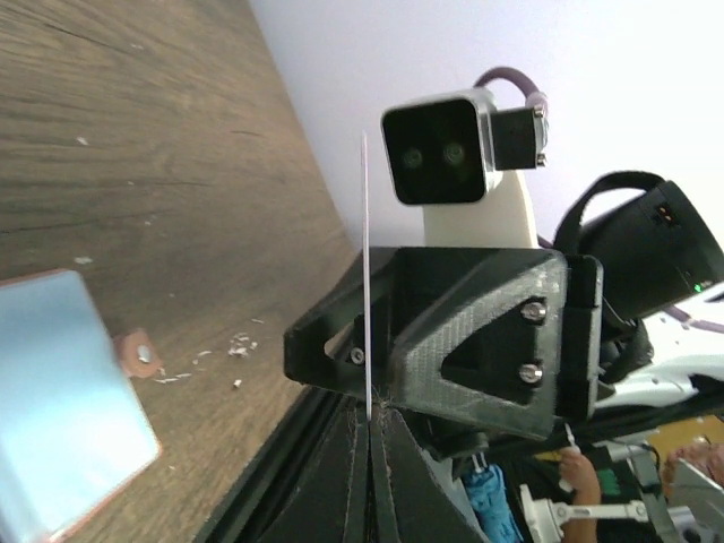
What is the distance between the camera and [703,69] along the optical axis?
0.587 metres

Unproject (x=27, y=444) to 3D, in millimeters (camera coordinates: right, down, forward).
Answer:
(-129, 64, 167)

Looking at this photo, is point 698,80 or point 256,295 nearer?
point 256,295

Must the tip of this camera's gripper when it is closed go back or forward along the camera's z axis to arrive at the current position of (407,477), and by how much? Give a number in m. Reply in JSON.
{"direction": "back", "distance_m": 0.032}

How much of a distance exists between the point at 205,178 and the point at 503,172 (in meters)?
0.273

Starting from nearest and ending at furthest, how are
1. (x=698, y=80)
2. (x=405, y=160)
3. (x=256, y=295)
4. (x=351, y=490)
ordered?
(x=351, y=490) < (x=405, y=160) < (x=256, y=295) < (x=698, y=80)

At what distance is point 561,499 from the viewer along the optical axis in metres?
1.255

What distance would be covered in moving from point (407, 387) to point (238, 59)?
1.738 feet

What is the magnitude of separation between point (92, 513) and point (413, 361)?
0.161m

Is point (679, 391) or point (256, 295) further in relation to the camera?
point (679, 391)

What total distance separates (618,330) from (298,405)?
0.254m

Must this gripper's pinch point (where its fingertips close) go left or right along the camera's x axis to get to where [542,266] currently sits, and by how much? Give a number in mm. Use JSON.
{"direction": "right", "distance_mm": 59}

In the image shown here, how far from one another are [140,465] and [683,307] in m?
0.383

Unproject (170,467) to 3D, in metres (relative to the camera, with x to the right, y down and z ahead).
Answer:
(-0.105, 0.103, 0.235)

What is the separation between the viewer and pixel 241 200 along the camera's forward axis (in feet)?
1.354

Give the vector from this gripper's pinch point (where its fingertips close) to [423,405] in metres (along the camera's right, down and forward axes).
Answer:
(0.015, 0.001, 0.025)

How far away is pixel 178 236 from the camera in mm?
309

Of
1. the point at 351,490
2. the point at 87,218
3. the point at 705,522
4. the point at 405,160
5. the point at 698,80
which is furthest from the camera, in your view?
the point at 705,522

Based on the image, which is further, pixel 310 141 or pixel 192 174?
pixel 310 141

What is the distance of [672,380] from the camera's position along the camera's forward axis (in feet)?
1.415

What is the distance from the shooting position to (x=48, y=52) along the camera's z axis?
0.843ft

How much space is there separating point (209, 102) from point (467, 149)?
13.17 inches

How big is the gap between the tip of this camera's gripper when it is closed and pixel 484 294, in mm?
59

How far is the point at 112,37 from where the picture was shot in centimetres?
31.7

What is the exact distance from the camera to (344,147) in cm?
71.0

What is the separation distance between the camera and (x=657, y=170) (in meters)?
0.627

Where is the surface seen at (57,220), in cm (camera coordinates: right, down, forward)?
(-15.8, -2.8, 22.3)
